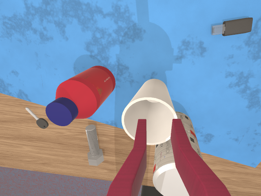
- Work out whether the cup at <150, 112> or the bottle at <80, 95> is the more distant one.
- The cup
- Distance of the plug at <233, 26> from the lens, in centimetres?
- 18 centimetres
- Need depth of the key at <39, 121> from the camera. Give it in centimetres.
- 34 centimetres
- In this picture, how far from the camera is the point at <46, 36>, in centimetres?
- 26 centimetres
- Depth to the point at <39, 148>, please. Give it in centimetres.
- 38 centimetres
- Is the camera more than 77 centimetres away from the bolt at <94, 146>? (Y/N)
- N
